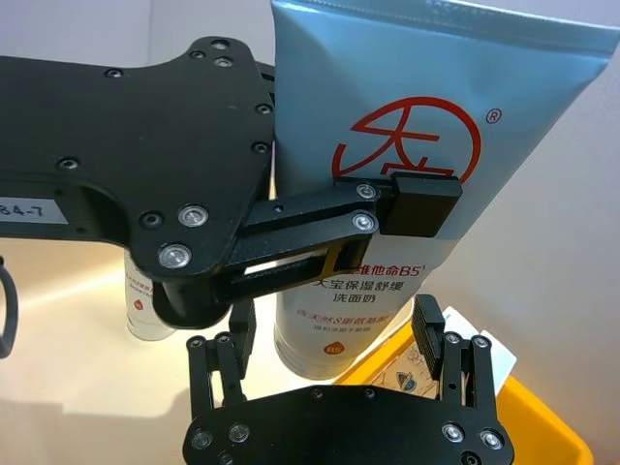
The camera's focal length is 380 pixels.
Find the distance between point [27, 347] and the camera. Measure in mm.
314mm
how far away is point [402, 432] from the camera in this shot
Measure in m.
0.093m
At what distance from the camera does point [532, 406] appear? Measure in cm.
33.6cm
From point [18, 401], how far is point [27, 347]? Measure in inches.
1.8in
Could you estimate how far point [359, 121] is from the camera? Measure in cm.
8.6cm
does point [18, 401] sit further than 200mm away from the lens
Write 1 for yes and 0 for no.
1
